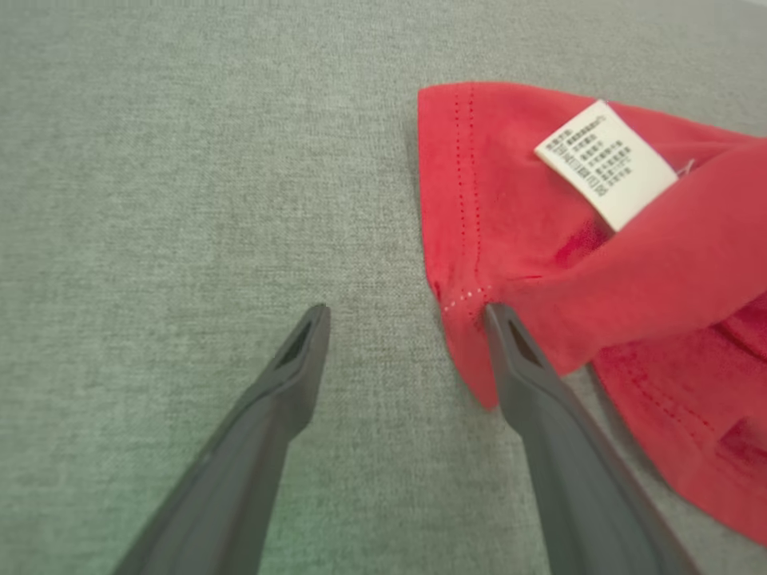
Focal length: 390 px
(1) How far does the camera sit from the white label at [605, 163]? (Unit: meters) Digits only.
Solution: 0.110
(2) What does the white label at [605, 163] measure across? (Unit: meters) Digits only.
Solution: 0.033
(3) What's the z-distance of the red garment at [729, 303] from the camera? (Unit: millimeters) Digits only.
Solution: 97
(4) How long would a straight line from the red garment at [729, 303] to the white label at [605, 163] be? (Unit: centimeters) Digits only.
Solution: 5.0
